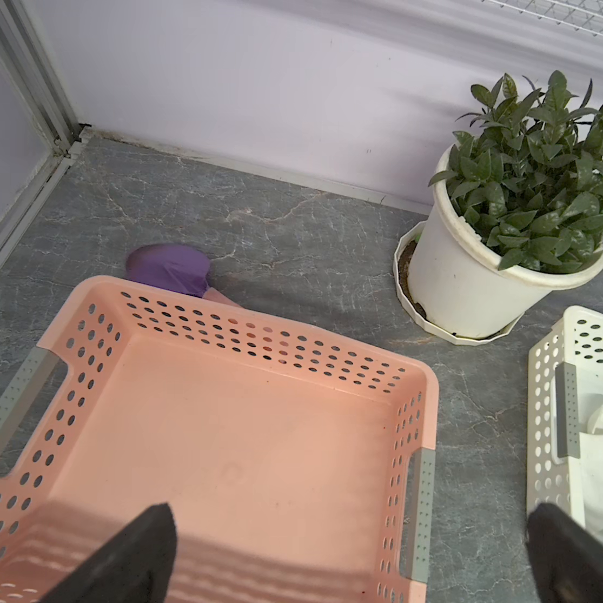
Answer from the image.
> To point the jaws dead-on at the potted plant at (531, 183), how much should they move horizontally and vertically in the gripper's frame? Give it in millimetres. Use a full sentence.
The alignment correction needed for the potted plant at (531, 183) in the gripper's frame is 161 mm right and 44 mm up.
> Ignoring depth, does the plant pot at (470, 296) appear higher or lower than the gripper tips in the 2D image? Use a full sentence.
In the 2D image, the plant pot at (470, 296) appears higher than the gripper tips.
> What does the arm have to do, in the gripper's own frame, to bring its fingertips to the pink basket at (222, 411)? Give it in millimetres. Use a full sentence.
In the end effector's own frame, reaching the pink basket at (222, 411) takes a move of 113 mm left, 136 mm down and 204 mm forward.
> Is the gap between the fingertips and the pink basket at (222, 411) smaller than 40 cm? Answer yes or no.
yes
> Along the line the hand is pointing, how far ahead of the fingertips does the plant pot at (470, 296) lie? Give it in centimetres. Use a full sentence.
For the fingertips to be even with the plant pot at (470, 296), the arm must advance 25.7 cm.
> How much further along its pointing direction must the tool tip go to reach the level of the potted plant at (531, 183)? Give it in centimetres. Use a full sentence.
To be level with the potted plant at (531, 183), the gripper must still advance 26.5 cm.
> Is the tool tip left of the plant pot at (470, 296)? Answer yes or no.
yes
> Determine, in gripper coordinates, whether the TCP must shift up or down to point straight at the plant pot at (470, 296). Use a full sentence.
For pointing at the plant pot at (470, 296), the required vertical shift in the gripper's frame is down.
